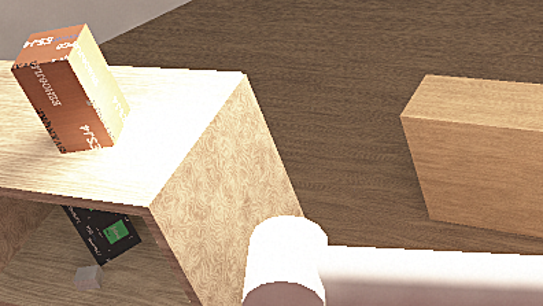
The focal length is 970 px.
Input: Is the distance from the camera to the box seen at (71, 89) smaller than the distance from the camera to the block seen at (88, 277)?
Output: yes
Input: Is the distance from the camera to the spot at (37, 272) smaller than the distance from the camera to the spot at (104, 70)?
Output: no
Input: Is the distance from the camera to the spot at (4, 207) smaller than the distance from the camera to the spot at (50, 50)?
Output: no
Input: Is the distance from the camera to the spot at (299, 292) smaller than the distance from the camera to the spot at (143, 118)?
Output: yes
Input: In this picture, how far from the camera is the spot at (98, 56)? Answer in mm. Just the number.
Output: 1143
